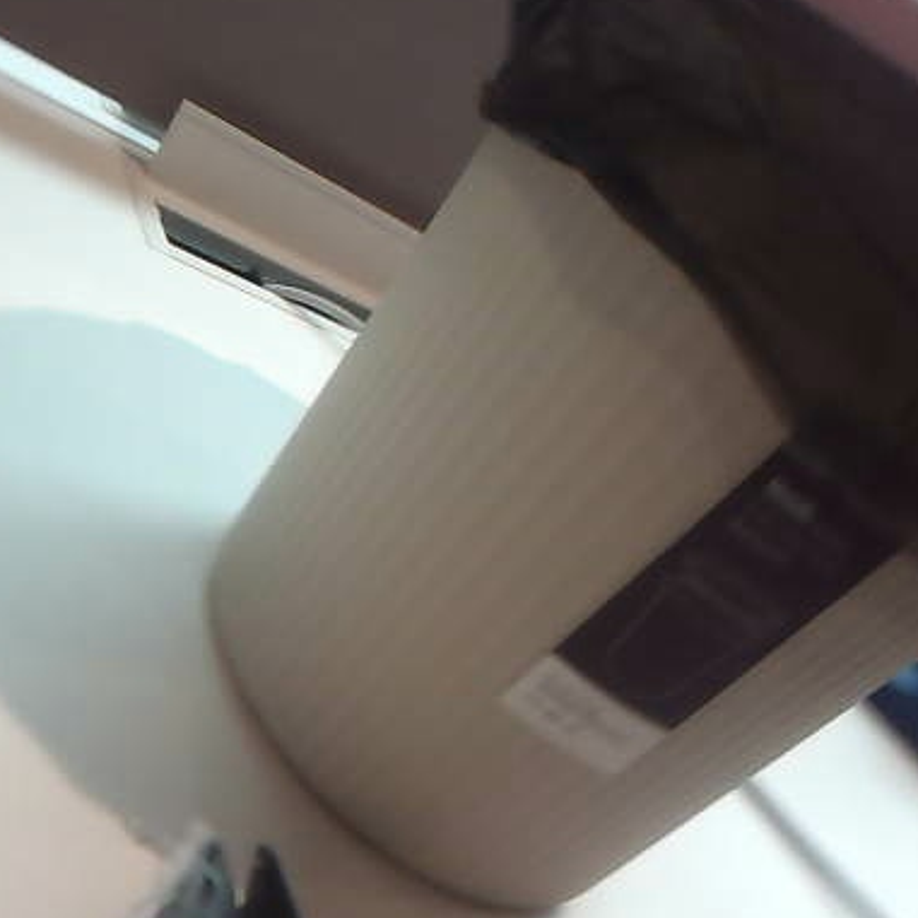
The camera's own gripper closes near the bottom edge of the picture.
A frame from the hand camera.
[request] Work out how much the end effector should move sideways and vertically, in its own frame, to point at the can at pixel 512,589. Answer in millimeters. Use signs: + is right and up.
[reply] (54, -97)
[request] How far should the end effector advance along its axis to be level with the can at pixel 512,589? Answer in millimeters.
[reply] 176
